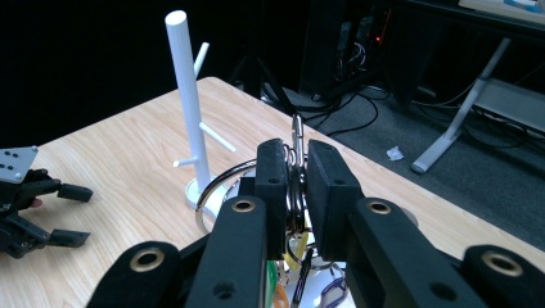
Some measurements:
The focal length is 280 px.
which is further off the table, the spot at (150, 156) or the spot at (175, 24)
The spot at (175, 24)
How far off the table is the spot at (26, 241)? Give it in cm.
5.6 cm
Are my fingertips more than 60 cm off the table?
No
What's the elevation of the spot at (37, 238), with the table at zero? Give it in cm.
5.1 cm
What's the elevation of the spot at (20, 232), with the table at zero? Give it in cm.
6.2 cm
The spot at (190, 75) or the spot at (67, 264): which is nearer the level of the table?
The spot at (67, 264)
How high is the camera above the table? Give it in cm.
34.2 cm
